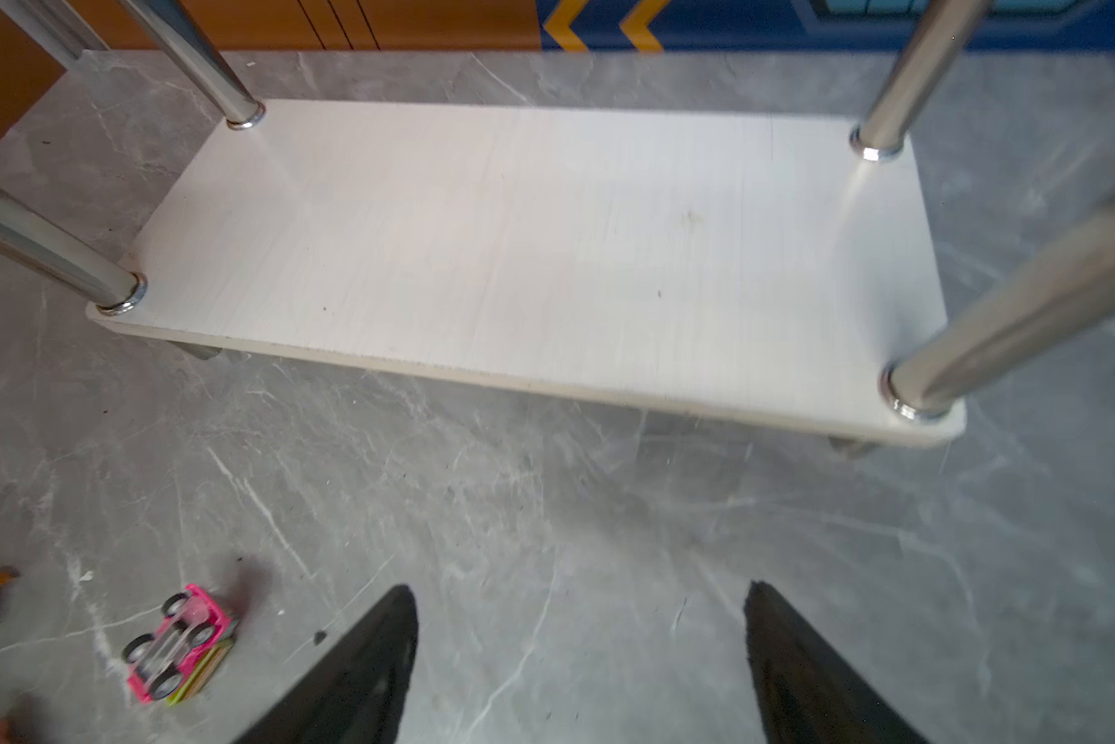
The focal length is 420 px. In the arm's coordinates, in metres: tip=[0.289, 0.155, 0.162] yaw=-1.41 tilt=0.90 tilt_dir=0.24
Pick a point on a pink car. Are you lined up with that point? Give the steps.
Pink car: pixel (160, 655)
Spot straight below the gripper: (602, 586)
Offset right in the image: about -0.222 m
Offset up in the image: about -0.029 m
Image right, in the arm's axes = (cos(yaw), sin(yaw)) = (cos(-1.41), sin(-1.41)) = (0.160, -0.987)
Image up, in the arm's axes = (-sin(yaw), cos(yaw)) = (0.987, 0.160)
Move = offset right * image right + offset up * image up = -0.222 * (0.160, -0.987) + (-0.029) * (0.987, 0.160) = (-0.064, 0.214) m
Goal = tip + move = (0.289, 0.155) + (-0.064, 0.214) = (0.225, 0.369) m
Distance to move = sqrt((-0.064)^2 + 0.214^2) = 0.223 m
Lined up (within 0.02 m)? 0.223 >= 0.02, so no
